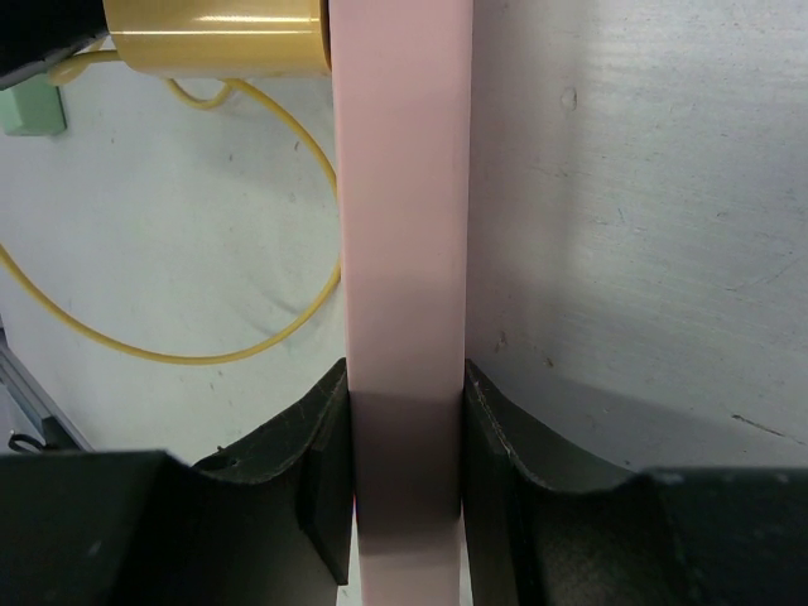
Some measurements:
(1) tool tip to the pink socket strip near [399, 51], distance please
In mm, please. Answer in JSON.
Solution: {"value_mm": 88}
